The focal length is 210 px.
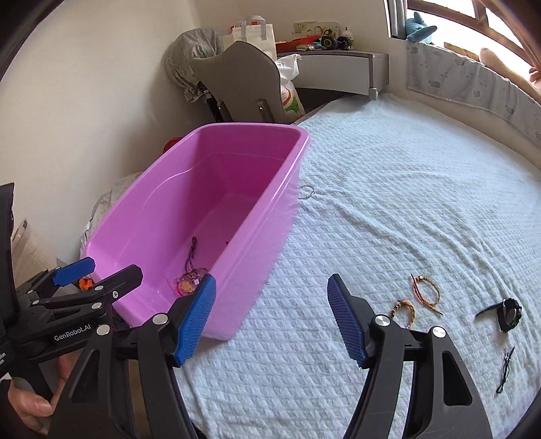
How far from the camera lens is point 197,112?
1128 mm

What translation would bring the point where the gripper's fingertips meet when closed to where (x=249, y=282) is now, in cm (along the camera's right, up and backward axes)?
(-3.1, -3.5, -14.7)

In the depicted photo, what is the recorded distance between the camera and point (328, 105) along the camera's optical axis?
786 mm

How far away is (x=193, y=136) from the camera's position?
0.38m

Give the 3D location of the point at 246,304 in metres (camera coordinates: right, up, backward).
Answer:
(-0.038, -0.110, -0.296)

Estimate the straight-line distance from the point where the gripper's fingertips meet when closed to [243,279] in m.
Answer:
0.13

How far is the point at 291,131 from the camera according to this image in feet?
1.04

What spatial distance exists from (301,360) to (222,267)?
205 mm

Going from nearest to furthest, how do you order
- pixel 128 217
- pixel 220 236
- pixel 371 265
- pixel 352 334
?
pixel 352 334 → pixel 128 217 → pixel 371 265 → pixel 220 236

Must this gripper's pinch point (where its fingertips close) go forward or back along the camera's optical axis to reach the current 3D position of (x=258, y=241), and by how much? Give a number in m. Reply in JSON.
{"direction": "forward", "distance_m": 0.121}

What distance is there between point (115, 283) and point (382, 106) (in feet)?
3.62

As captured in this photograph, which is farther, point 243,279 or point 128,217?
point 128,217

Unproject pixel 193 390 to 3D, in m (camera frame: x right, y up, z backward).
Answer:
(-0.128, -0.262, -0.247)

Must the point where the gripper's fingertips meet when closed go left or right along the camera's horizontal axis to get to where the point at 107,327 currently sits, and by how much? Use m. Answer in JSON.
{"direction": "left", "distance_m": 0.072}

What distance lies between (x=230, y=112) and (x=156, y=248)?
0.81 meters

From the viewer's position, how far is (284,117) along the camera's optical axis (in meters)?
0.78

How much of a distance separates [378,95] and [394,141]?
0.57 meters

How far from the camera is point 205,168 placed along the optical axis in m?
0.43

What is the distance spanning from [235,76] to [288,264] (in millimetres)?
741

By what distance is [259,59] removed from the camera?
1.737 ft

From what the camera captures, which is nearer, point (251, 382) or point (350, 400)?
point (350, 400)

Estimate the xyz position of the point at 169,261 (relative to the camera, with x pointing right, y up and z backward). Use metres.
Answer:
(-0.217, -0.066, -0.402)

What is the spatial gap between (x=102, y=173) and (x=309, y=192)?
1.11m

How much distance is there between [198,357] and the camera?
0.28 meters

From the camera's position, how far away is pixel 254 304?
33.6cm

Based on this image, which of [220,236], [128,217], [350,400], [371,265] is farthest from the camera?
[220,236]

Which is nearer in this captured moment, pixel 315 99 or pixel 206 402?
pixel 206 402
